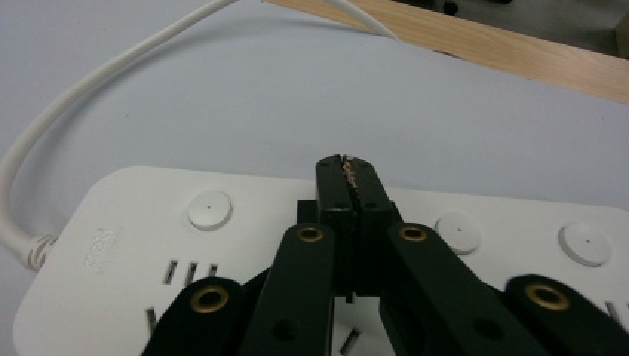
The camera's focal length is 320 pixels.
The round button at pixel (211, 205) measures 1.5 cm across.
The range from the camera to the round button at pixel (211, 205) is 11.1 cm.
